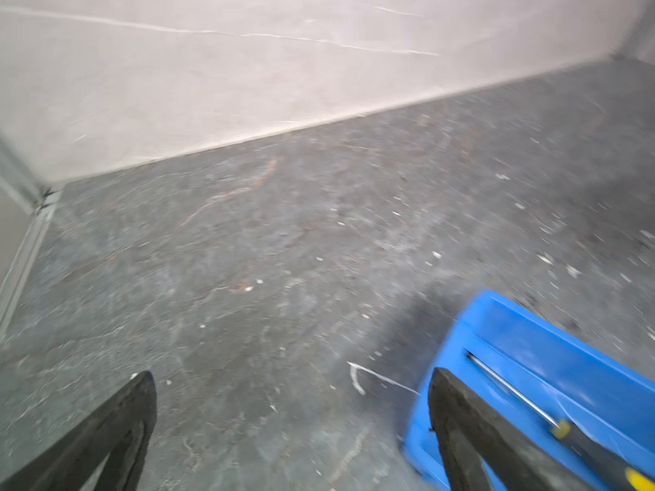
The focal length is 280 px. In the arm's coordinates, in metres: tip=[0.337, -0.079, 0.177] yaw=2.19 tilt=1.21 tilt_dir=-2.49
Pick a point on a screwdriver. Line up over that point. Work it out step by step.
Screwdriver: pixel (619, 476)
Spot straight below the gripper: (309, 457)
Error right in the image ≈ 0.208 m
Error up in the image ≈ -0.015 m
Image right, in the arm's axes = (cos(yaw), sin(yaw)) = (cos(2.19), sin(2.19)) = (-0.580, 0.814)
Image up, in the arm's axes = (-sin(yaw), cos(yaw)) = (-0.814, -0.580)
Move = error right * image right + error up * image up = 0.208 * (-0.580, 0.814) + (-0.015) * (-0.814, -0.580) = (-0.108, 0.178) m
Goal = tip + move = (0.337, -0.079) + (-0.108, 0.178) = (0.229, 0.099) m
Length of the move = sqrt((-0.108)^2 + 0.178^2) = 0.208 m
Lined up before the move (within 0.02 m)? 0.208 >= 0.02, so no
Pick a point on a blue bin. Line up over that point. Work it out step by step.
Blue bin: pixel (581, 386)
Spot straight below the gripper: (309, 457)
Error right in the image ≈ 0.212 m
Error up in the image ≈ 0.036 m
Image right, in the arm's axes = (cos(yaw), sin(yaw)) = (cos(2.19), sin(2.19)) = (-0.580, 0.814)
Image up, in the arm's axes = (-sin(yaw), cos(yaw)) = (-0.814, -0.580)
Move = error right * image right + error up * image up = 0.212 * (-0.580, 0.814) + 0.036 * (-0.814, -0.580) = (-0.152, 0.152) m
Goal = tip + move = (0.337, -0.079) + (-0.152, 0.152) = (0.185, 0.073) m
Length of the move = sqrt((-0.152)^2 + 0.152^2) = 0.215 m
Lined up before the move (within 0.02 m)? 0.215 >= 0.02, so no
